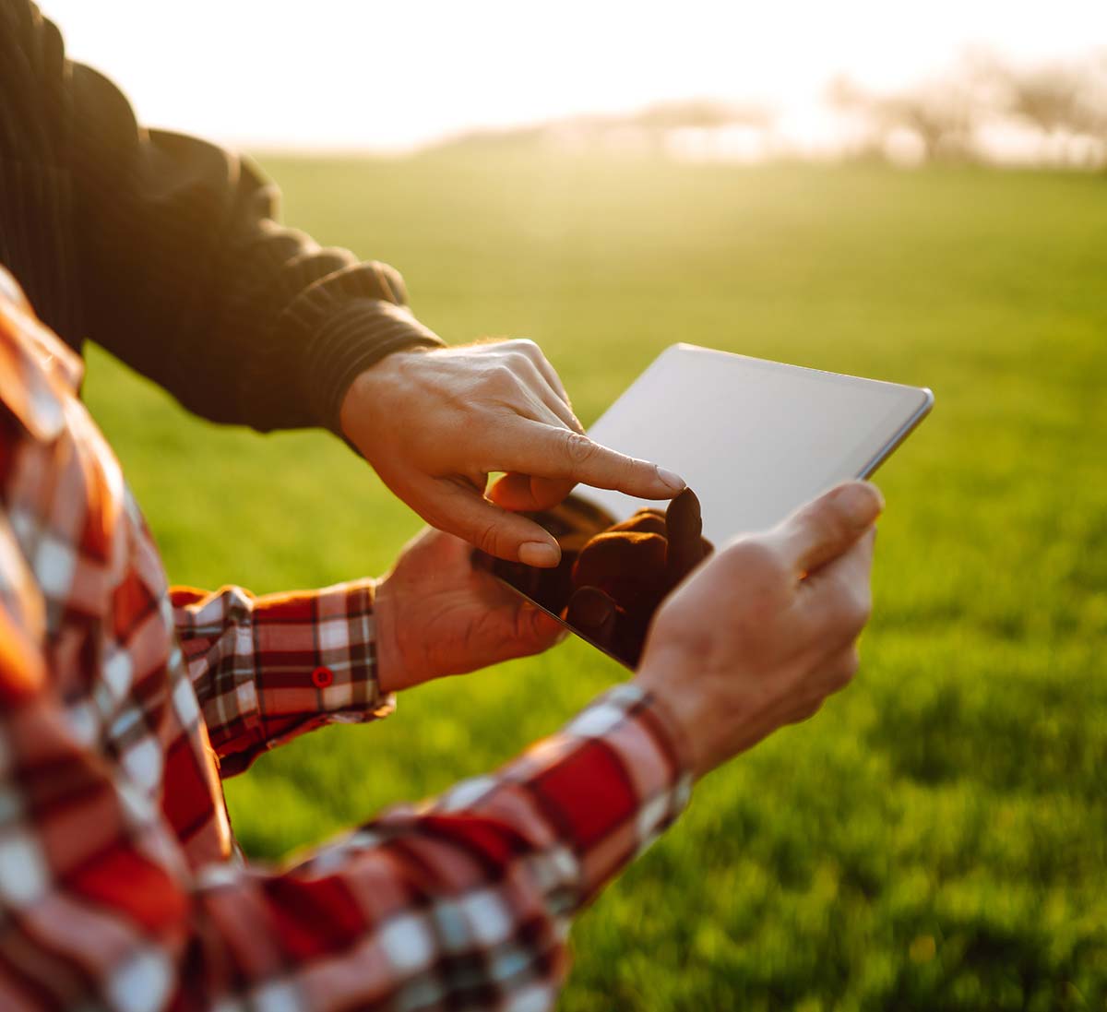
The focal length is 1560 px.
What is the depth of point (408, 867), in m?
0.56
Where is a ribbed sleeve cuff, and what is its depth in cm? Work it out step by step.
Position in the image: (356, 350)
Edge pixels: (308, 396), (404, 305)
Apparent size = √((404 − 308)² + (396 − 305)²) = 132 px
True size ≈ 7.5 cm
Depth = focal length × true size / apparent size = 1560 × 7.5 / 132 = 88.6 cm
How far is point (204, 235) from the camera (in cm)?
93.4
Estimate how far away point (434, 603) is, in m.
0.86
